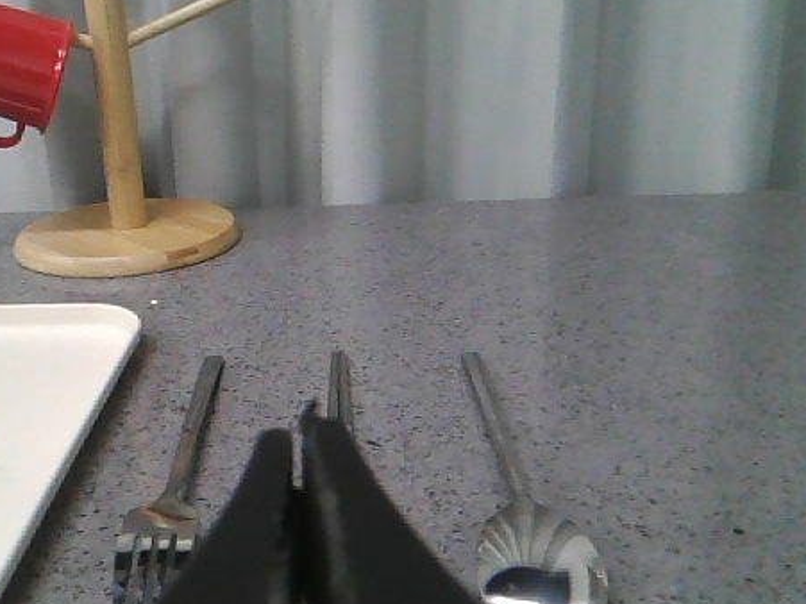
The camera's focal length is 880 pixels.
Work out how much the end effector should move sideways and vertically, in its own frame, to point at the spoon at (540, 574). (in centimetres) 6.9 cm right, then 10.7 cm down
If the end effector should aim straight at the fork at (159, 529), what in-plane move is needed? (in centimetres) 4.2 cm left, then 10.1 cm down
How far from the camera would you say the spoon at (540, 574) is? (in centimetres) approx. 25.5 cm
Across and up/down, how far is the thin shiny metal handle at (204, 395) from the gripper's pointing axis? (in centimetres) 4.1 cm left, then 12.3 cm down
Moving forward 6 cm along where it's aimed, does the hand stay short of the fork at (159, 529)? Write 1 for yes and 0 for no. 1
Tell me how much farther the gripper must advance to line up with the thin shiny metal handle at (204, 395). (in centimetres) approx. 23.8 cm
